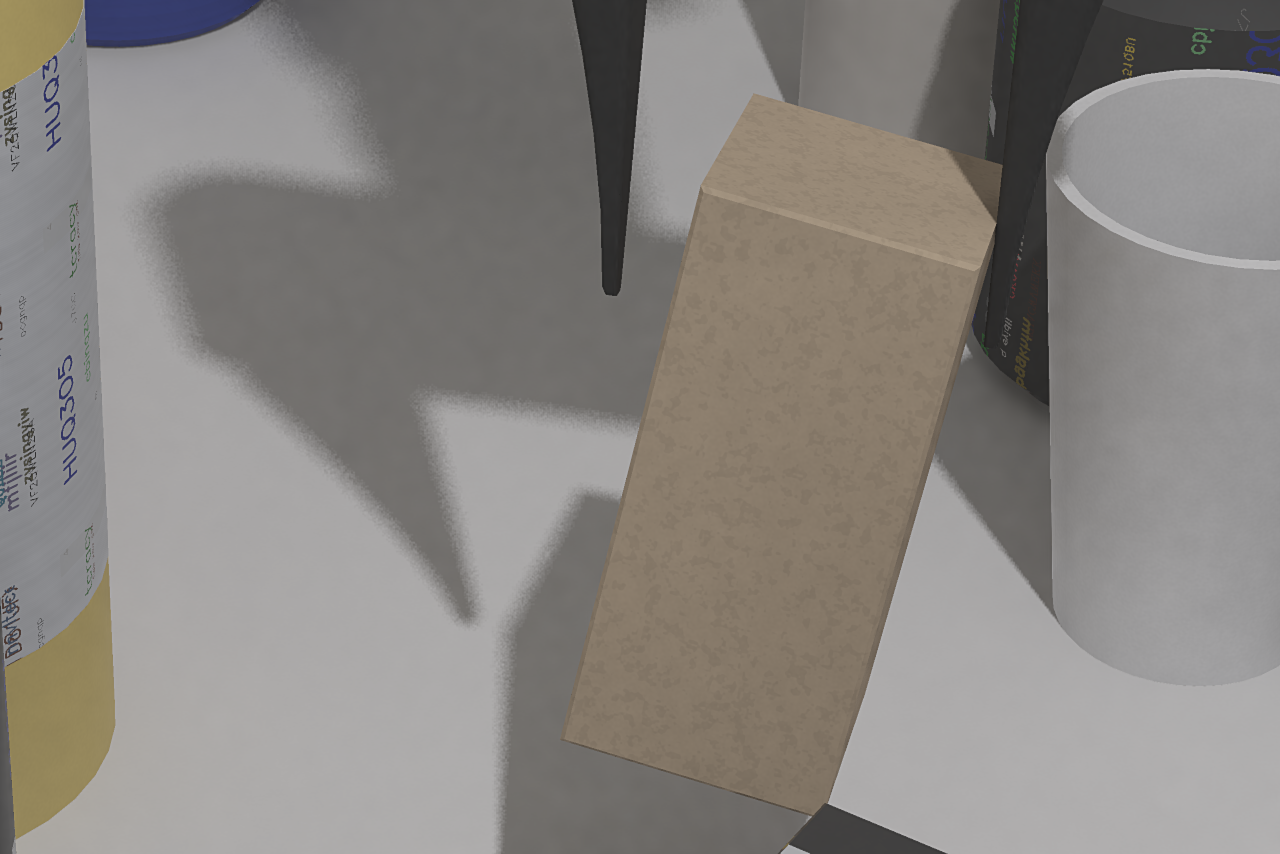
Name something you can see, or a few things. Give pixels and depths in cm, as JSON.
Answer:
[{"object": "cup", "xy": [1167, 374], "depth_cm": 76.0}]

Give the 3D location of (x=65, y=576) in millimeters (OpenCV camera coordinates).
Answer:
(-103, 27, 738)

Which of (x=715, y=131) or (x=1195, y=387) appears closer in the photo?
(x=1195, y=387)

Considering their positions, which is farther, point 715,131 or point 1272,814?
point 715,131

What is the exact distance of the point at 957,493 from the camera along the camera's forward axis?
85.9cm

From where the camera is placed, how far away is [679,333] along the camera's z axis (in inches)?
26.44

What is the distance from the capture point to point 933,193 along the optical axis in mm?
684

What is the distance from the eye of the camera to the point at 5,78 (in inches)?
26.48

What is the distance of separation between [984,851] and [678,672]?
0.321 ft

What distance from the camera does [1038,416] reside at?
88.3 centimetres

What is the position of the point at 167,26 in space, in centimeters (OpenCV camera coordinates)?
(-11.4, -9.7, 99.6)

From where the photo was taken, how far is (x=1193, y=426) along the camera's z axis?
766 millimetres

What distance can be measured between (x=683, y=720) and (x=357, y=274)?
0.813 feet

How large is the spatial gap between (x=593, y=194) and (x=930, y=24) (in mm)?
88

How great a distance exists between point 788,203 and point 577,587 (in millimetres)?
180

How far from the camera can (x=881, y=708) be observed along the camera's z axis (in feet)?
2.619

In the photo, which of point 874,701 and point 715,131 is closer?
point 874,701

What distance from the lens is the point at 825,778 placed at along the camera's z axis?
27.41 inches
